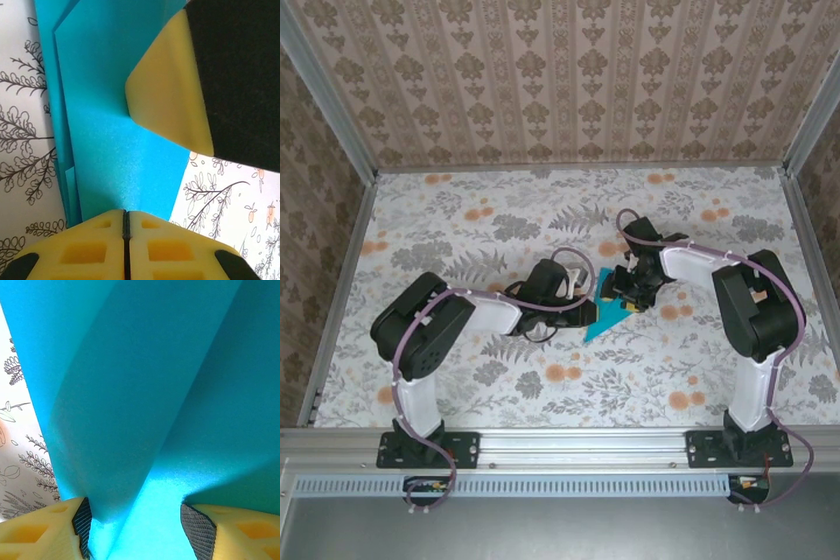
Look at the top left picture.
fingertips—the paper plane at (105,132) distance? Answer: 3.4 centimeters.
